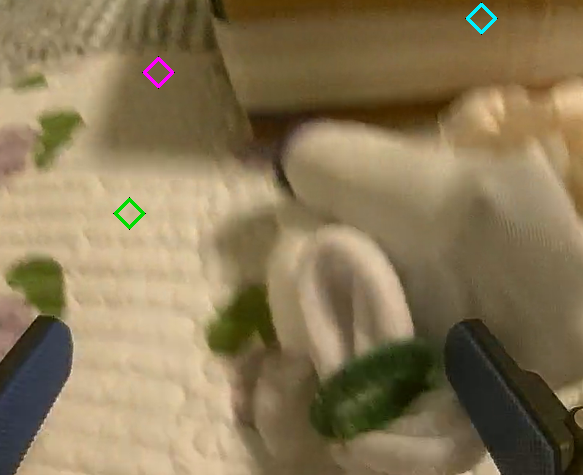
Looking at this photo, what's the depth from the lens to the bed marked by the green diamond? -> 198 millimetres
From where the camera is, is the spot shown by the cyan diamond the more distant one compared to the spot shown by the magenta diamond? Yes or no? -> No
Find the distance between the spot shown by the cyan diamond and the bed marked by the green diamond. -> 178 millimetres
